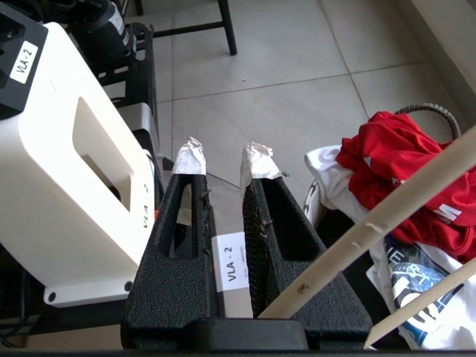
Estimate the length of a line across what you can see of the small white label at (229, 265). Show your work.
True size ≈ 9.9 cm
Edge pixels: (226, 234), (233, 289)
Size in pixels = √((233 - 226)² + (289 - 234)²) = 55 px
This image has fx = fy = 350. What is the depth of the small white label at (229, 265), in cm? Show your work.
Depth = focal length × true size / size in pixels = 350 × 9.9 / 55 = 63.0 cm
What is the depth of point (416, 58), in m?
1.130
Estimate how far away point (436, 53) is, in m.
1.061
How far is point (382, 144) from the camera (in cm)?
49.4
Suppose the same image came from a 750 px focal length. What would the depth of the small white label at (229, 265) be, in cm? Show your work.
Depth = focal length × true size / size in pixels = 750 × 9.9 / 55 = 135.0 cm
